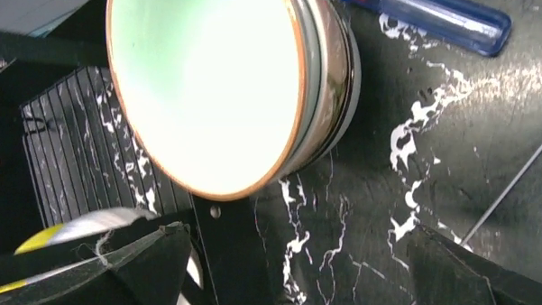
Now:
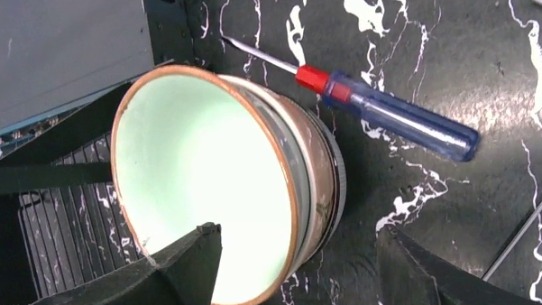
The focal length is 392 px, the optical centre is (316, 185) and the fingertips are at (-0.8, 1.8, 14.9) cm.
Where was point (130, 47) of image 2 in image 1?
out of view
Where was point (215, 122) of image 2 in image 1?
out of view
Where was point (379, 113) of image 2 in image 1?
[401, 3]
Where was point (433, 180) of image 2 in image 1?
[456, 80]
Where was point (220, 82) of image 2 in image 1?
out of view
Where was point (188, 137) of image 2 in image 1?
[190, 14]
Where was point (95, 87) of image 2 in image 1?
out of view
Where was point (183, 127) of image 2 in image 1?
[184, 1]
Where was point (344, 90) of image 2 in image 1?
out of view
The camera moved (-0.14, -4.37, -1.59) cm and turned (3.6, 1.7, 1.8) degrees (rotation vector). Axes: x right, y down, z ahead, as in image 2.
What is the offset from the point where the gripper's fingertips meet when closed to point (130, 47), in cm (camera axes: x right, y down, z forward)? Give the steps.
Same point in image 1: out of view, so can't triangulate
Estimated depth ≈ 28.9 cm
Right of the camera ≈ -13.9 cm
Down from the camera ≈ -10.3 cm
From the fingertips = (right, down, depth) - fingertips = (-13.9, -10.3, 28.9) - (-0.8, 1.8, 14.9) = (-13.1, -12.1, 14.0) cm
Between the fingers? no
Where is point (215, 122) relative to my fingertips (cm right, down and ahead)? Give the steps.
Same point in image 1: out of view, so can't triangulate
Estimated depth ≈ 19.9 cm
Right of the camera = (x - centre x) · depth / focal length = (215 - 316) · 19.9 / 392 = -5.1 cm
Down from the camera = (y - centre y) · depth / focal length = (122 - 185) · 19.9 / 392 = -3.2 cm
From the fingertips = (right, down, depth) - fingertips = (-5.1, -3.2, 19.9) - (-0.8, 1.8, 14.9) = (-4.3, -5.0, 5.0) cm
Between the fingers? no
